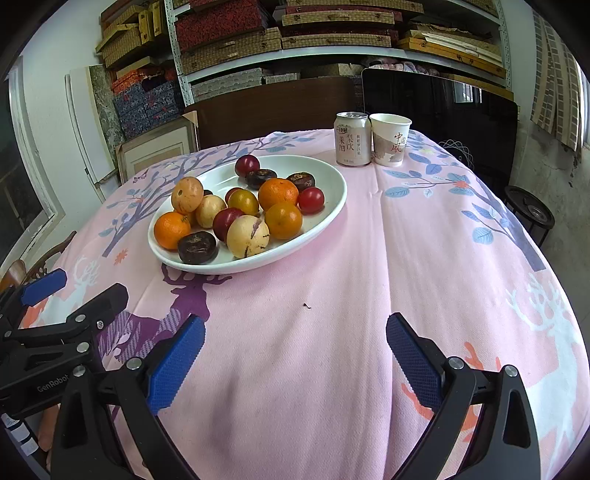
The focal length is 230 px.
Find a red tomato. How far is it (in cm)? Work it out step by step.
Position in the image: (312, 197)
Opposite edges: (298, 200), (324, 200)
Size in the image = 324 − 298 = 26 px
Real size ≈ 2.9 cm
Depth = focal length × real size ÷ size in the image = 230 × 2.9 ÷ 26 = 25.7 cm
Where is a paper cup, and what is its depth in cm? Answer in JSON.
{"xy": [390, 129], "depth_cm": 29.8}
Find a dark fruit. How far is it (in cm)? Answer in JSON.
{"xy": [197, 247], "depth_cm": 21.2}
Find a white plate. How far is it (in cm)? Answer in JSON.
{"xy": [220, 179], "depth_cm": 35.0}
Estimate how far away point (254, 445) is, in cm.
10.7
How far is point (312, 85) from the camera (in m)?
0.874
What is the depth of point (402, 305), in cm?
16.7
